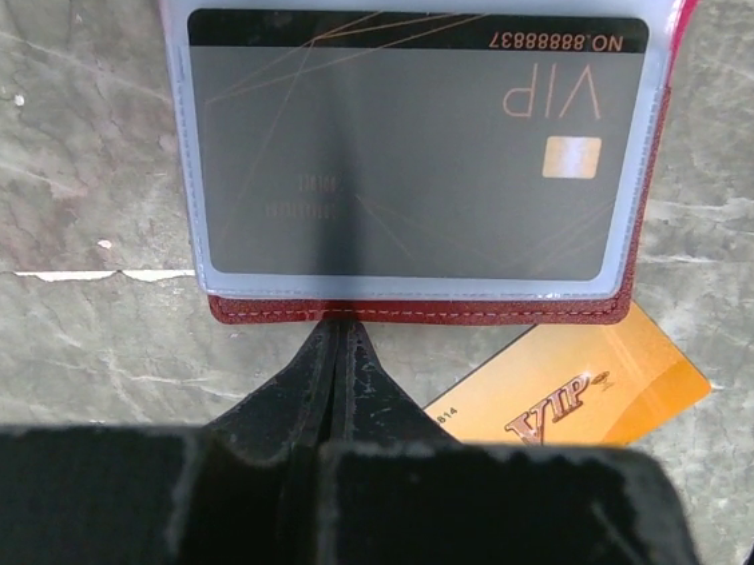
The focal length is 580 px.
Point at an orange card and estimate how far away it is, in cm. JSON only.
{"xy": [578, 388], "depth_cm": 16.1}
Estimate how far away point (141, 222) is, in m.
0.14
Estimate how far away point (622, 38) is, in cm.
10.6
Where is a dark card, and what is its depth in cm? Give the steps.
Position in the image: (404, 155)
Edges: (198, 140), (626, 149)
Apparent size = √((626 − 198)² + (149 − 140)²) = 428 px
Real size ≈ 8.6 cm
Distance = focal length × real size ÷ apparent size = 580 × 8.6 ÷ 428 = 11.7 cm
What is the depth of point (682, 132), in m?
0.13
